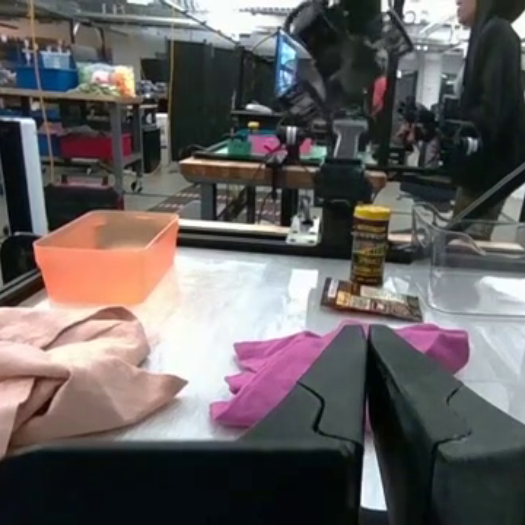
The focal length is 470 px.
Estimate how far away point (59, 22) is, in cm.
420.4
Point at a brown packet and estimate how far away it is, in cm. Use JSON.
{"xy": [346, 296], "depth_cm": 58.4}
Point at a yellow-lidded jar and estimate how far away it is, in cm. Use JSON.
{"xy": [372, 216], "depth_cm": 62.0}
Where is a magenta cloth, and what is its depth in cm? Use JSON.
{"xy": [274, 362], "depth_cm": 38.5}
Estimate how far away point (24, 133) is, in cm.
222.6
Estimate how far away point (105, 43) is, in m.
4.35
